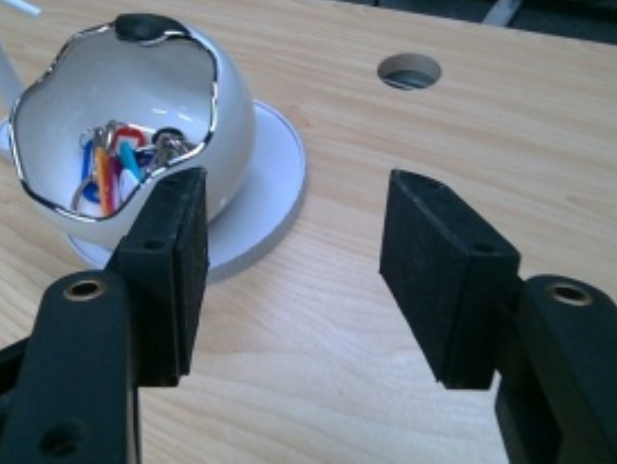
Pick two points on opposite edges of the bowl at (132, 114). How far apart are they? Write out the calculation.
Physical size ≈ 13.3 cm
Edges: (13, 162), (248, 93)
Size in the image = √((248 − 13)² + (162 − 93)²) = 245 px
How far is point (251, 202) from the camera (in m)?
0.305
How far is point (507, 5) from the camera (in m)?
1.492
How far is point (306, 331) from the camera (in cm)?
26.0
